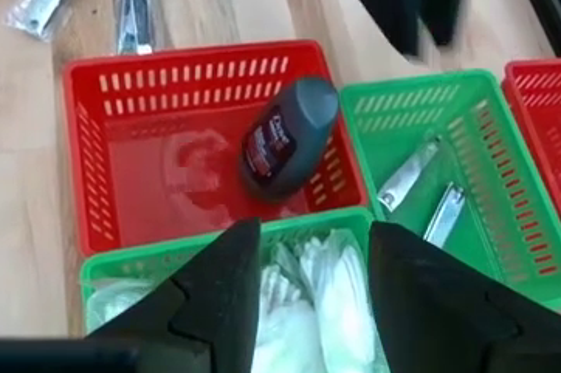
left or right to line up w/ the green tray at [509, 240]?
right
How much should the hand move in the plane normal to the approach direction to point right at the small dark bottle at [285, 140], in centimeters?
left 0.2 cm; down 2.6 cm
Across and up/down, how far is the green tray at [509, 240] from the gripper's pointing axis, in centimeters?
right 14.8 cm; down 11.6 cm
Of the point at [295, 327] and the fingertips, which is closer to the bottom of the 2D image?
the point at [295, 327]
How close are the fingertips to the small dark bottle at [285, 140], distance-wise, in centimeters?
14.0 cm
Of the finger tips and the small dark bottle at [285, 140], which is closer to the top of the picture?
the small dark bottle at [285, 140]
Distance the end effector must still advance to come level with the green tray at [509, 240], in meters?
0.192 m
